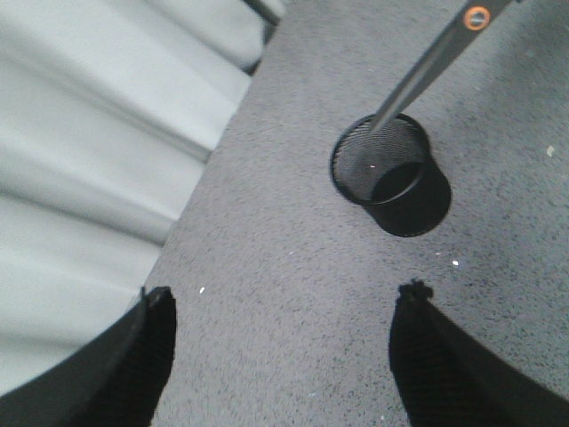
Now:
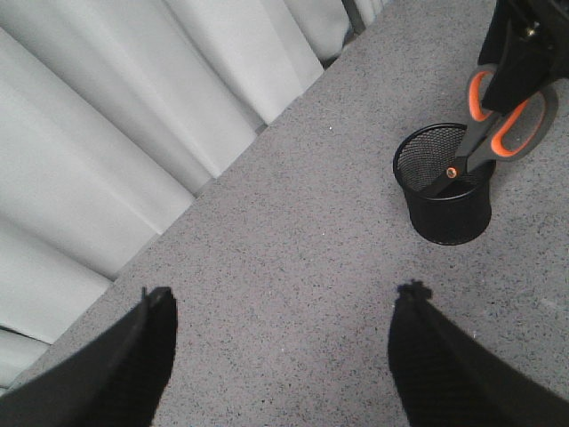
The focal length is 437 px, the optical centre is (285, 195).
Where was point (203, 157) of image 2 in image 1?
[152, 209]
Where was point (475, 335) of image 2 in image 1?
[462, 324]
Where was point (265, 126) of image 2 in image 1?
[209, 154]
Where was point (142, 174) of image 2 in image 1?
[92, 250]
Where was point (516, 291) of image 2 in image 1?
[491, 265]
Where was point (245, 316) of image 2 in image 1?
[236, 361]
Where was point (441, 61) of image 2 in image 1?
[361, 36]
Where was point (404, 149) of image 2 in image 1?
[335, 155]
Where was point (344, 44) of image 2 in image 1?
[265, 43]
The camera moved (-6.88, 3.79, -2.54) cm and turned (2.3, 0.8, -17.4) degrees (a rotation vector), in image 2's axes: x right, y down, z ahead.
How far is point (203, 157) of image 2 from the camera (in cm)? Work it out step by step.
In image 1: (152, 209)
Lens distortion: small
With the camera's turn undone = (152, 209) rotated by (-2.3, -0.8, 17.4) degrees = (145, 185)
Disparity in x = 145 − 203 = -58 px
Pixels from centre = 145 − 285 = -140 px
Depth = (focal length × move right − pixels from centre × move ahead) ÷ disparity = (437 × (-6.88) − (-140) × (-2.54)) ÷ (-58) = (-3006.56 − 355.6) ÷ (-58) = -3362.16 ÷ (-58) = 58.0 cm
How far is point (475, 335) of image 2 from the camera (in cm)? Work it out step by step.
In image 1: (462, 324)
Lens distortion: small
With the camera's turn undone = (462, 324) rotated by (-2.3, -0.8, 17.4) degrees = (408, 389)
Disparity in x = 408 − 475 = -67 px
Pixels from centre = 408 − 285 = 123 px
Depth = (focal length × move right − pixels from centre × move ahead) ÷ disparity = (437 × (-6.88) − 123 × (-2.54)) ÷ (-67) = (-3006.56 − (-312.42)) ÷ (-67) = -2694.14 ÷ (-67) = 40.2 cm
